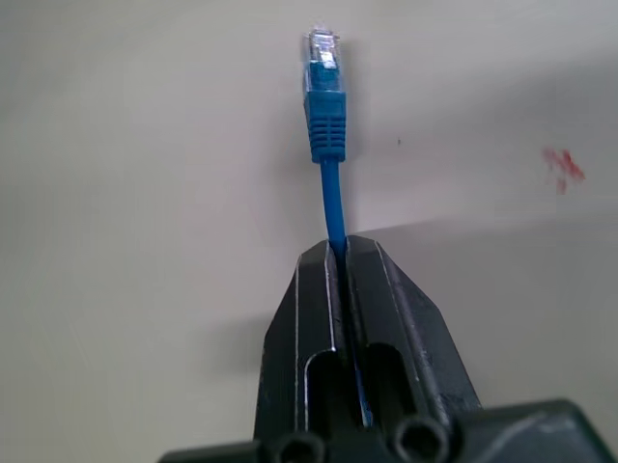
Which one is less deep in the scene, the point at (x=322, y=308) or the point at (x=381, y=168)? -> The point at (x=322, y=308).
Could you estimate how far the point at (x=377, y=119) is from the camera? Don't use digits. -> Twelve centimetres.
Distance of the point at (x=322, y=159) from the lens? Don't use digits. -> Ten centimetres.
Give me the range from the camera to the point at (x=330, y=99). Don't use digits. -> Ten centimetres.
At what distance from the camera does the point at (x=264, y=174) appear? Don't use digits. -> Twelve centimetres.
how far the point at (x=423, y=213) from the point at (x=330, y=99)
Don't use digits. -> Four centimetres.
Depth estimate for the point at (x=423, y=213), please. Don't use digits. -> Eleven centimetres.
